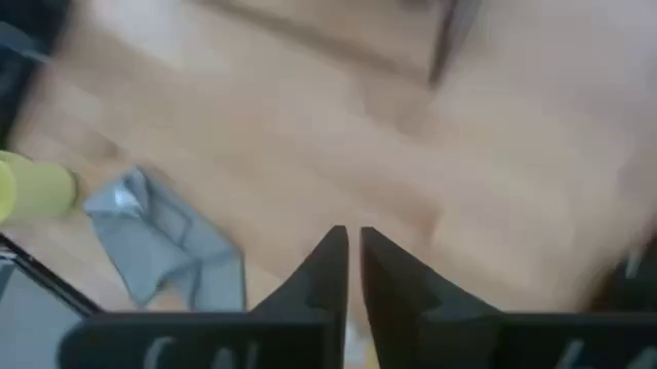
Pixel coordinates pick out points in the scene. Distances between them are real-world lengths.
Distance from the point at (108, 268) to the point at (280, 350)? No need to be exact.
approximately 581 millimetres
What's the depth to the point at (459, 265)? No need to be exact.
approximately 382 millimetres
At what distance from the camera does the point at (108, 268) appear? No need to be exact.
approximately 502 millimetres
